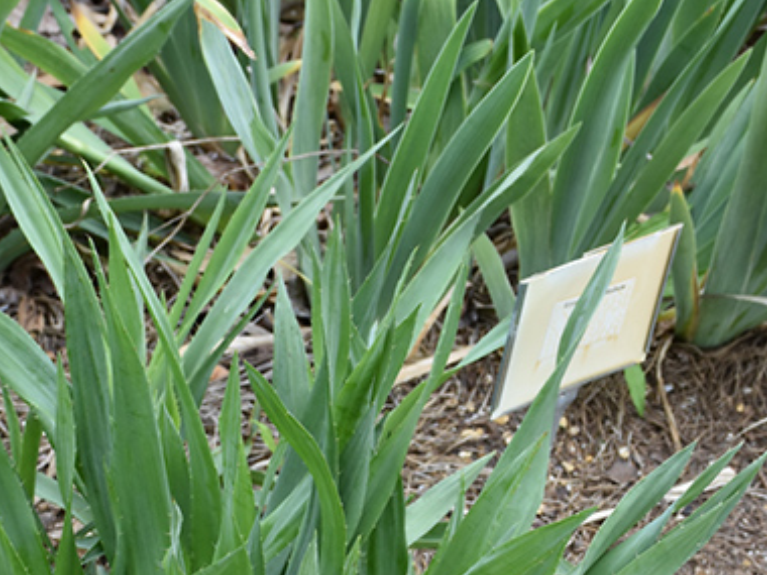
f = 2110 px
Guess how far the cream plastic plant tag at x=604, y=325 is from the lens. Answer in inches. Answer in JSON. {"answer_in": 44.6}
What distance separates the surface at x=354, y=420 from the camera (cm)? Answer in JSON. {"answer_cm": 87.6}
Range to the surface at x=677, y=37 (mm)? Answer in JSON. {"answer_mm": 1208}
